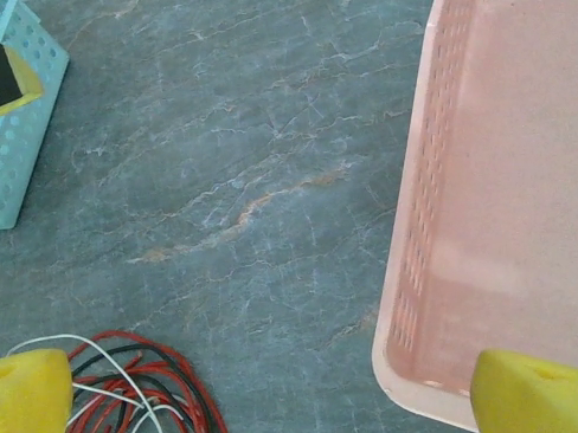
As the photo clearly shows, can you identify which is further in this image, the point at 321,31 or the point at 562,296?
the point at 321,31

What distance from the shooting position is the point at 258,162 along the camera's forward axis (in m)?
0.342

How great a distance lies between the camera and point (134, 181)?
14.75 inches

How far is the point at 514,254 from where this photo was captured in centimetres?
26.4

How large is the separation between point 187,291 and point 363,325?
12.3 cm

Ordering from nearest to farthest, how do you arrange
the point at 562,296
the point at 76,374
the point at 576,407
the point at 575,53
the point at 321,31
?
the point at 576,407, the point at 562,296, the point at 575,53, the point at 76,374, the point at 321,31

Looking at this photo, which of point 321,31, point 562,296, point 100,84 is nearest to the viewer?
point 562,296

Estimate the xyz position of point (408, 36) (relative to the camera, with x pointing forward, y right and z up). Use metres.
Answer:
(0.342, 0.088, 0.134)

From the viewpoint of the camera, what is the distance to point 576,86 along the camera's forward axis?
0.286m

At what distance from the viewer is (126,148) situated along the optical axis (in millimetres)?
391

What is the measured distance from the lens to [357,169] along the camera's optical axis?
0.315 meters

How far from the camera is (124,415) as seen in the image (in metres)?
0.293

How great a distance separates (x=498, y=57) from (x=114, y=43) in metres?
0.352

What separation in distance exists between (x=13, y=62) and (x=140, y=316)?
19.1 centimetres

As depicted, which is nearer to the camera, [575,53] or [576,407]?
[576,407]

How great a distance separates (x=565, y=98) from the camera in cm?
28.6

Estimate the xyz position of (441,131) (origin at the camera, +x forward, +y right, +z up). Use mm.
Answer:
(273, 89, 50)

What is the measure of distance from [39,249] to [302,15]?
0.296 metres

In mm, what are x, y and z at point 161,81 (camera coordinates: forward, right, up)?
(407, -115, 122)

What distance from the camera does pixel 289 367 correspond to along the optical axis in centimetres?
28.3

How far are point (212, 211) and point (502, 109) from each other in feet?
0.680

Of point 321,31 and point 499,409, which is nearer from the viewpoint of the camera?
point 499,409

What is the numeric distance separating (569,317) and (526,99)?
0.134 m
